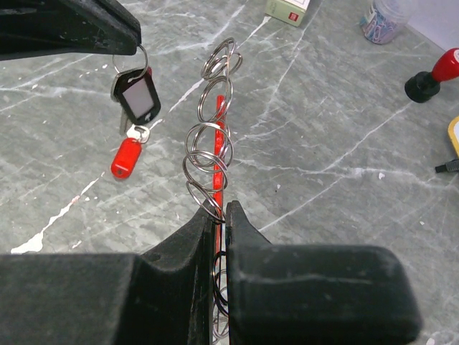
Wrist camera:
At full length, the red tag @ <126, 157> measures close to 0.047 meters.
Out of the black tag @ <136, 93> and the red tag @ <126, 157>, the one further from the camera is the red tag.
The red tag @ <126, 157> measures 0.022 meters across.
